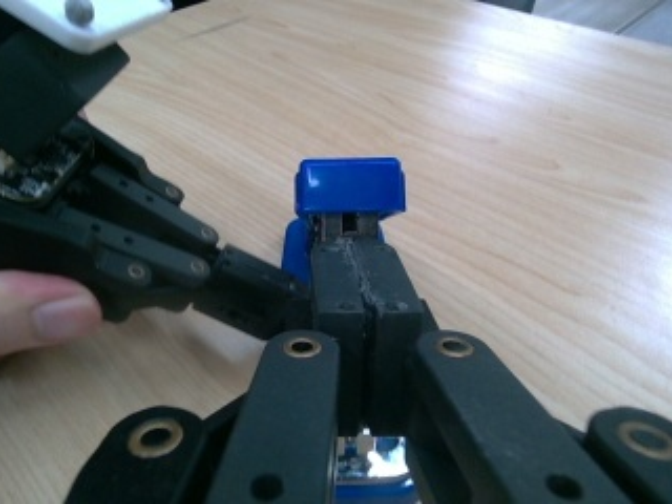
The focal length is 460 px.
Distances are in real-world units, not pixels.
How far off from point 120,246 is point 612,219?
9.76 inches

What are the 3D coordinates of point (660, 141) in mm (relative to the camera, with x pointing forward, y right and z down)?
(312, 215, -73)

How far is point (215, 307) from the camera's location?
162 millimetres

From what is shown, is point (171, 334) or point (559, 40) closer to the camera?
point (171, 334)

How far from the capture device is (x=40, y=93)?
101 millimetres

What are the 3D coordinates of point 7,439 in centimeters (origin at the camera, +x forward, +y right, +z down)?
(16.2, -12.1, 7.0)

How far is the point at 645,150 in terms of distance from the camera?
1.000 ft

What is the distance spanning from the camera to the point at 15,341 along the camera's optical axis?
0.12 m

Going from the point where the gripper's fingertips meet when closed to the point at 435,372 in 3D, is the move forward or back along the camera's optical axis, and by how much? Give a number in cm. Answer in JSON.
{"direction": "back", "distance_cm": 5.0}

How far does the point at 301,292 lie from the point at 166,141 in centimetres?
18.7

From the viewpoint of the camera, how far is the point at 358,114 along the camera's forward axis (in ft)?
1.08

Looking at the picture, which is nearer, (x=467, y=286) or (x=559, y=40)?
(x=467, y=286)

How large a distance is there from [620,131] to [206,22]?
385 millimetres

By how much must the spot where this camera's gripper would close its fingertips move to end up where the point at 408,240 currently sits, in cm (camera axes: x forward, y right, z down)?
(12.7, 3.4, -1.2)

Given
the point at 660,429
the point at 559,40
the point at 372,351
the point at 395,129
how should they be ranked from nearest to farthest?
the point at 660,429, the point at 372,351, the point at 395,129, the point at 559,40

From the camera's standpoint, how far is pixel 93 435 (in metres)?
0.16

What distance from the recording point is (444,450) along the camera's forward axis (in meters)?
0.07

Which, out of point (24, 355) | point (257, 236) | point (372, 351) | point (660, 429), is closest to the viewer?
point (660, 429)

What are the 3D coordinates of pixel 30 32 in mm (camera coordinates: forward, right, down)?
(99, -69, -49)

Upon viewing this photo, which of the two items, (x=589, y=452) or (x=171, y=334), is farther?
(x=171, y=334)

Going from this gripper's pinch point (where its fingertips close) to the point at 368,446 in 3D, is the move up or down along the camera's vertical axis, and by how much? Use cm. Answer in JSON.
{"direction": "down", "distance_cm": 5.4}

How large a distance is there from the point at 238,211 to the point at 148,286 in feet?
0.40

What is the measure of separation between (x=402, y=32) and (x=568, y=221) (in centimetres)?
27.8

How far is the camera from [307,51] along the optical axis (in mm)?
408

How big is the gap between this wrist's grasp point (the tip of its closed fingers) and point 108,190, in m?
0.09

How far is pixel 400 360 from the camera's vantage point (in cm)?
7.5

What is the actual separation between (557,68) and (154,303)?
0.39 metres
